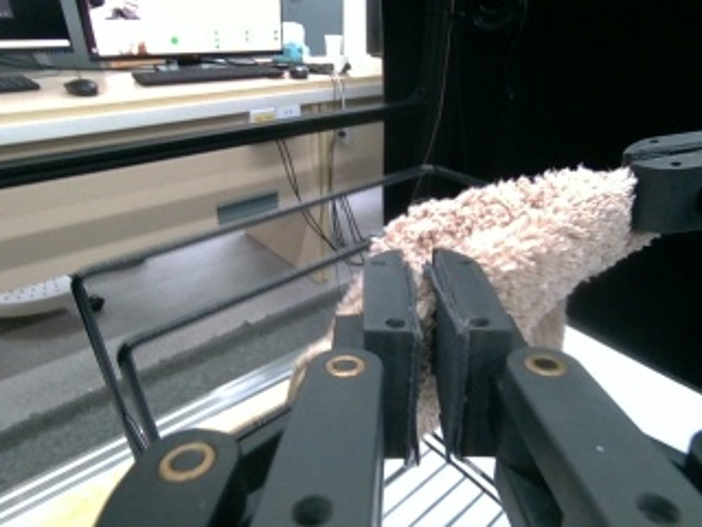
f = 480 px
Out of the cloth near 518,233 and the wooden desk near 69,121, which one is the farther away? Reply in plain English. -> The wooden desk lies farther out.
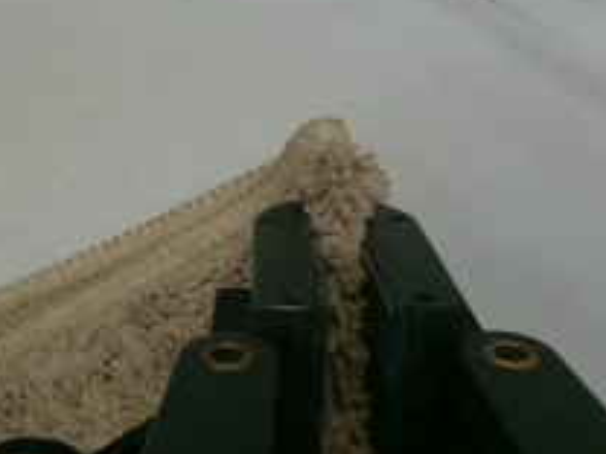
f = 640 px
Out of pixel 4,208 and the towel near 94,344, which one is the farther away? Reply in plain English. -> Pixel 4,208 lies farther out.
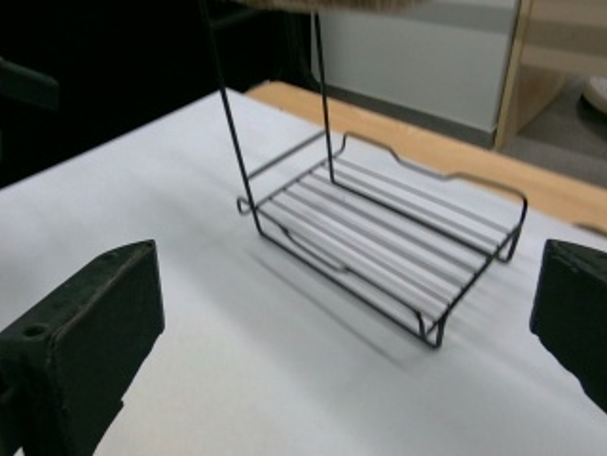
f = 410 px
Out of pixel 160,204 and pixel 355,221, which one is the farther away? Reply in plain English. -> Pixel 160,204 lies farther out.
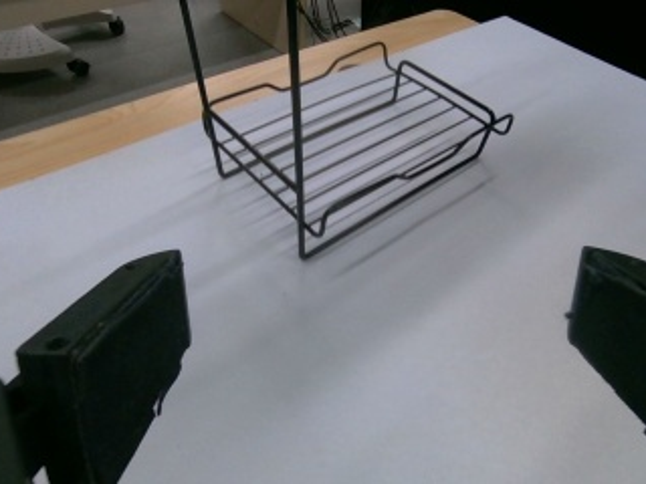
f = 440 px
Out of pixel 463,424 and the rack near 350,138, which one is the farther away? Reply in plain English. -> The rack near 350,138 lies farther out.
